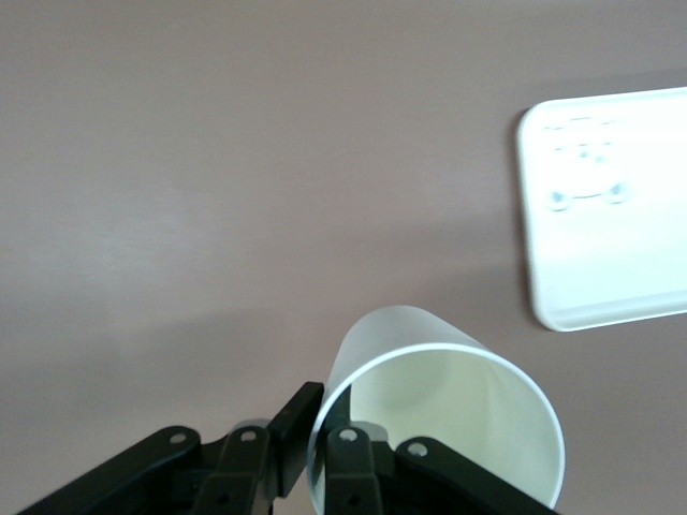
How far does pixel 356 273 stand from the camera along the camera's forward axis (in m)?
0.390

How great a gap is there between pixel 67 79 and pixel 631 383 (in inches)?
23.95

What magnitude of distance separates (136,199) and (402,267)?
9.72 inches

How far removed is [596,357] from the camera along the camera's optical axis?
1.378 ft

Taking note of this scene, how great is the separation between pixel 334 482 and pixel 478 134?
1.215 feet

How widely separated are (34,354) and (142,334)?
0.306ft

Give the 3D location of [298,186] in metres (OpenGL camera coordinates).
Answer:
(-0.044, 0.069, -0.379)

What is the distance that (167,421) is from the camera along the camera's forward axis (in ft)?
1.245

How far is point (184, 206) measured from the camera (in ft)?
1.214

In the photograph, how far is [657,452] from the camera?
0.434m

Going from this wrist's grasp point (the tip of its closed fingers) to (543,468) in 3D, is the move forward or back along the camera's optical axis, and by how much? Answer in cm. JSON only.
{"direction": "back", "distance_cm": 2.5}

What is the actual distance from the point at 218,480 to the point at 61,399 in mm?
366

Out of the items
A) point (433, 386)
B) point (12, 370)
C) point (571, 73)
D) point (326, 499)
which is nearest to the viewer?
point (326, 499)

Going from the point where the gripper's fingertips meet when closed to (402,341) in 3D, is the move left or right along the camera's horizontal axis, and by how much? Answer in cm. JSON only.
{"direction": "right", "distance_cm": 3.0}

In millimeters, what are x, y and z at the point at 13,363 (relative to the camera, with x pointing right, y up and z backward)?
(-293, -89, -363)

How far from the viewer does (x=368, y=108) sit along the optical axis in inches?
15.03

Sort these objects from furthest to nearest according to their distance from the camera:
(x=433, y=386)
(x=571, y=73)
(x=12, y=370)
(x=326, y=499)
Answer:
1. (x=571, y=73)
2. (x=12, y=370)
3. (x=433, y=386)
4. (x=326, y=499)

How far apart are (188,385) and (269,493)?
0.322 metres

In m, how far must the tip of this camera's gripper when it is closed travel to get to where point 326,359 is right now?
0.230

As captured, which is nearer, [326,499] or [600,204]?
[326,499]

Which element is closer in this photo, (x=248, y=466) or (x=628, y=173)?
(x=248, y=466)

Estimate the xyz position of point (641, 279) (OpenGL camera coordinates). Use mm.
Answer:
(299, -18, -418)

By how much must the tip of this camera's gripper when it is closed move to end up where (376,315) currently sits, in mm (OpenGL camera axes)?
(26, 33, -61)

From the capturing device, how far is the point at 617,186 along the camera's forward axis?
0.409m

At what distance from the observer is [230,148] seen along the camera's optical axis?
0.371 meters

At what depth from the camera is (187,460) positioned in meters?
0.106
